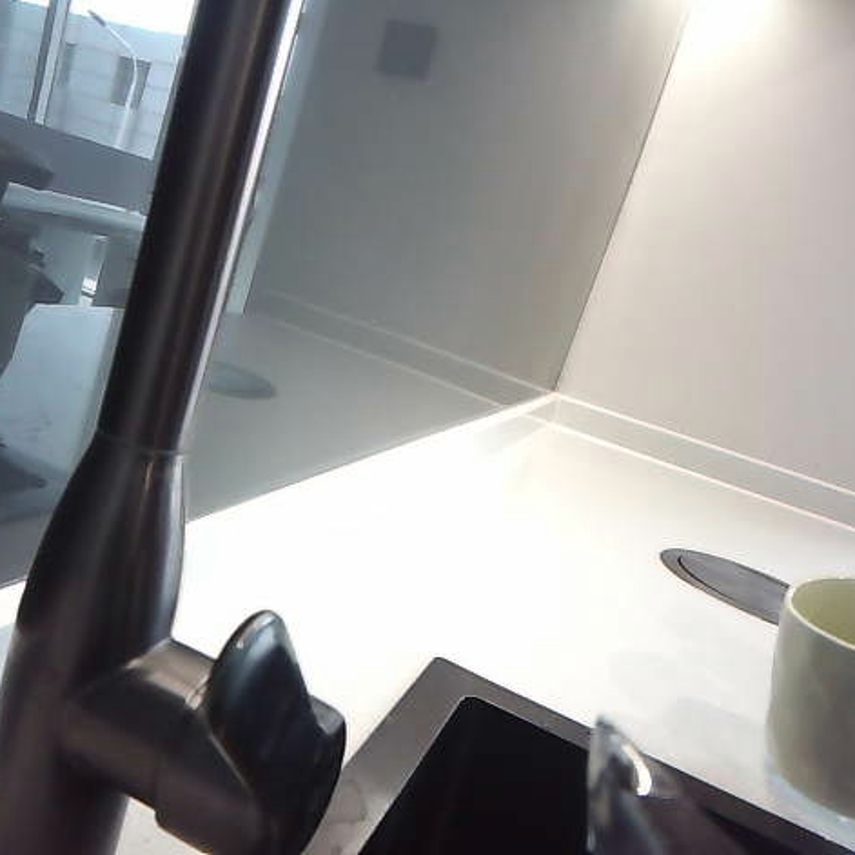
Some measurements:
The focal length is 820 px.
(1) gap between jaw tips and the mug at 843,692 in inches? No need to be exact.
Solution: 16
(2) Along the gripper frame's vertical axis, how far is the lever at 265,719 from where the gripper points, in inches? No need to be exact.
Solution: down: 2
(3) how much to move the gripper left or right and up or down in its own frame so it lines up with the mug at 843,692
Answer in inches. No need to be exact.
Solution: right: 10, down: 9
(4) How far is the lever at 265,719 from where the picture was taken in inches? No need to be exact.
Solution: 6
